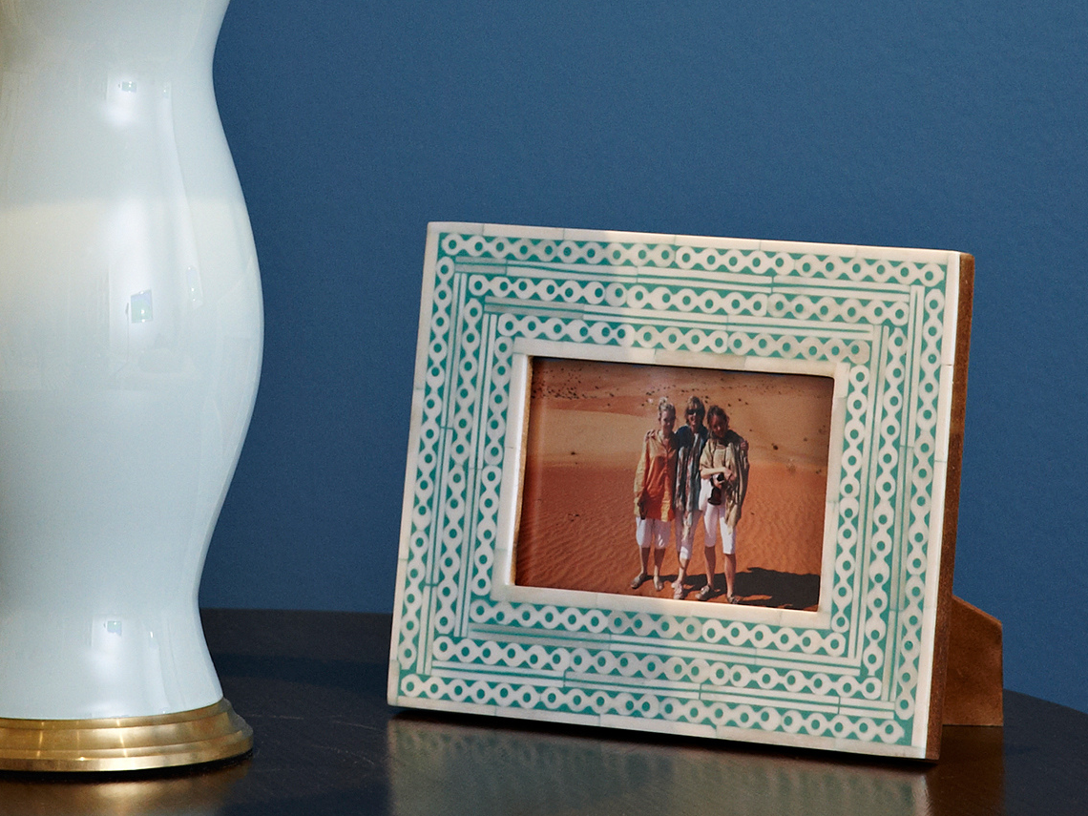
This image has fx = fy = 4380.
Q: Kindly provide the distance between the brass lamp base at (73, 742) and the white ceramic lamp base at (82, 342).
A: 0.13 m
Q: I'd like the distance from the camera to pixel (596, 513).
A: 1.51 m
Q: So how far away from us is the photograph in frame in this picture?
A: 1.50 m
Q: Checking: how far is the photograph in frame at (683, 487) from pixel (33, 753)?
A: 0.25 m
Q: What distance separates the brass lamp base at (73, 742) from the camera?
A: 1.42 m
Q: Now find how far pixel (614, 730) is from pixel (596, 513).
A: 0.07 m
